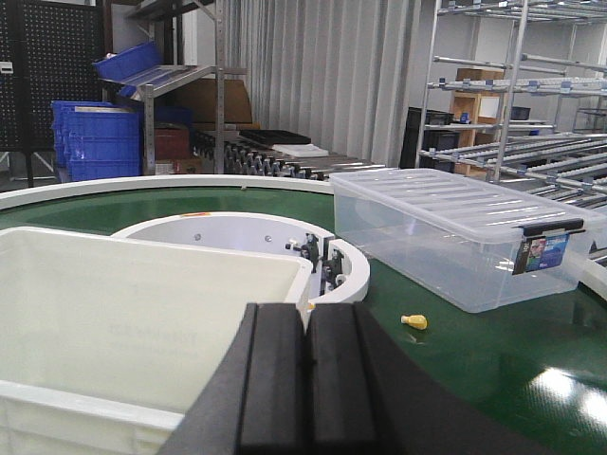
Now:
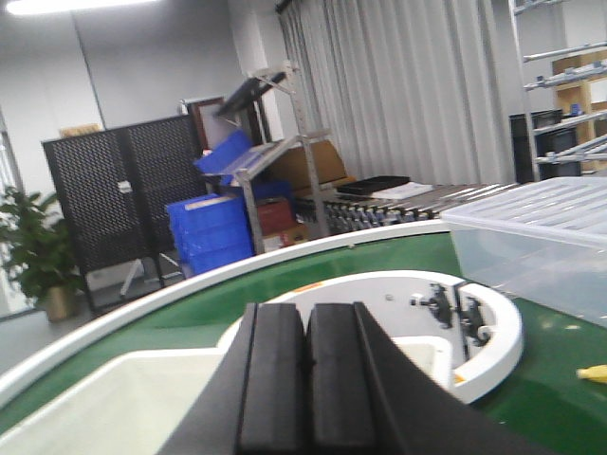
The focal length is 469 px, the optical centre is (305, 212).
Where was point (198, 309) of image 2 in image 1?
[77, 212]
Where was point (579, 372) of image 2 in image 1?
[402, 317]
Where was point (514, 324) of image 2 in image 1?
[364, 275]
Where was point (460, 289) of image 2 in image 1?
[330, 242]
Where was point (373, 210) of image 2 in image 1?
[270, 161]
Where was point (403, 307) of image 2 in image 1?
[278, 249]
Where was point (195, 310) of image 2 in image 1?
[74, 213]
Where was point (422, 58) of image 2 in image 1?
[350, 28]
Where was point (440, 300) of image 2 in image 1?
[311, 248]
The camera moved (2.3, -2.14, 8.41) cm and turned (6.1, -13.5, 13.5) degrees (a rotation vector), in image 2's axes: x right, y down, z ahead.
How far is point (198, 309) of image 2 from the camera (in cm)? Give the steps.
Same point in image 1: (77, 212)
Lens distortion: small
With the camera's turn undone = (77, 212) rotated by (-6.1, 13.5, -13.5) degrees = (211, 297)
Disparity in x = 211 - 198 = 13 px
Pixels from centre = 211 - 305 = -94 px
Depth = (focal length × move right - pixels from centre × move ahead) / disparity = (469 × 2.3 - (-94) × 8.41) / 13 = (1078.7 - (-790.54)) / 13 = 1869.24 / 13 = 143.8 cm
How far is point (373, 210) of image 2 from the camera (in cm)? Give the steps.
Same point in image 1: (270, 161)
Lens distortion: small
With the camera's turn undone = (270, 161) rotated by (-6.1, 13.5, -13.5) degrees = (375, 207)
Disparity in y = 207 - 210 = -3 px, too small to triangulate
Depth by eye ≈ 269.6 cm
